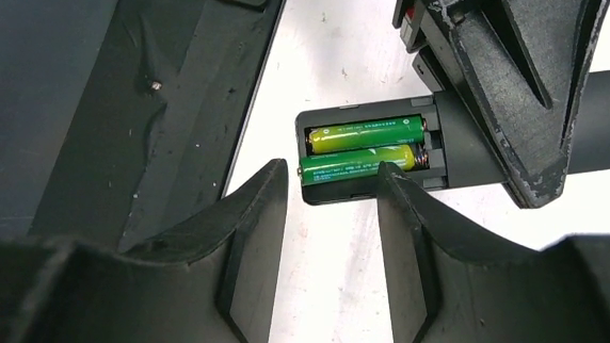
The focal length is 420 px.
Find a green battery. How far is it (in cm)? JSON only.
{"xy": [397, 131], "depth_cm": 16.0}
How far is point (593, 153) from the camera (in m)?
0.156
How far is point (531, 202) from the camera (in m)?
0.149
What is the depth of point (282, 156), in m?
0.343
